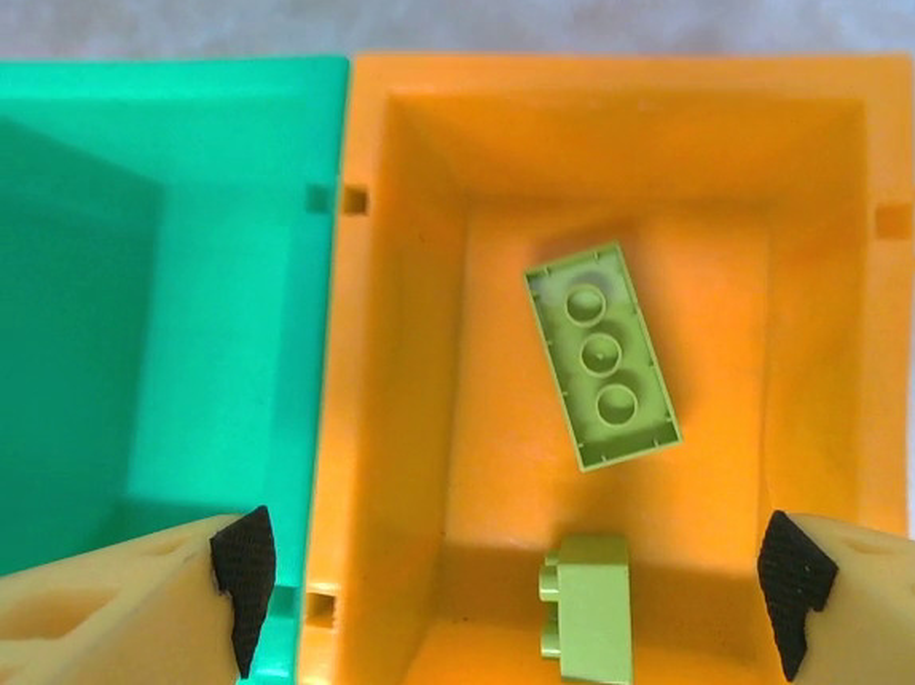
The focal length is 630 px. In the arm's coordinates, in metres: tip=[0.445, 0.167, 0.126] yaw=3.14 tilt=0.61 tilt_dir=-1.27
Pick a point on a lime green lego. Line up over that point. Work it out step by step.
Lime green lego: pixel (614, 397)
Where the gripper would land: (577, 466)
Gap right in the image ≈ 0.011 m
Gap up in the image ≈ 0.021 m
Image right, in the arm's axes = (cos(yaw), sin(yaw)) = (cos(3.14), sin(3.14)) = (-1.000, 0.002)
Image up, in the arm's axes = (-sin(yaw), cos(yaw)) = (-0.002, -1.000)
Move = gap right · image right + gap up · image up = 0.011 · (-1.000, 0.002) + 0.021 · (-0.002, -1.000) = (-0.011, -0.021) m
New position = tip + move = (0.445, 0.167) + (-0.011, -0.021) = (0.434, 0.146) m
Distance to move = √((-0.011)² + (-0.021)²) = 0.024 m
Lined up before moving (within 0.02 m)? 0.024 ≥ 0.02, so no
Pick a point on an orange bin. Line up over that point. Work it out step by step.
Orange bin: pixel (753, 187)
Where the gripper would land: (577, 466)
Gap right in the image ≈ 0.054 m
Gap up in the image ≈ 0.082 m
Image right, in the arm's axes = (cos(yaw), sin(yaw)) = (cos(3.14), sin(3.14)) = (-1.000, 0.002)
Image up, in the arm's axes = (-sin(yaw), cos(yaw)) = (-0.002, -1.000)
Move = gap right · image right + gap up · image up = 0.054 · (-1.000, 0.002) + 0.082 · (-0.002, -1.000) = (-0.054, -0.082) m
New position = tip + move = (0.445, 0.167) + (-0.054, -0.082) = (0.391, 0.085) m
Distance to move = √((-0.054)² + (-0.082)²) = 0.098 m
Lined up before moving (within 0.02 m)? 0.098 ≥ 0.02, so no
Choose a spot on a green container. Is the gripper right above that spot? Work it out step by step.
Green container: pixel (168, 190)
Where the gripper would land: (577, 466)
Gap right in the image ≈ -0.153 m
Gap up in the image ≈ 0.099 m
Image right, in the arm's axes = (cos(yaw), sin(yaw)) = (cos(3.14), sin(3.14)) = (-1.000, 0.002)
Image up, in the arm's axes = (-sin(yaw), cos(yaw)) = (-0.002, -1.000)
Move = gap right · image right + gap up · image up = -0.153 · (-1.000, 0.002) + 0.099 · (-0.002, -1.000) = (0.153, -0.099) m
New position = tip + move = (0.445, 0.167) + (0.153, -0.099) = (0.598, 0.068) m
Distance to move = √(0.153² + (-0.099)²) = 0.182 m
Lined up (within 0.02 m)? 0.182 ≥ 0.02, so no
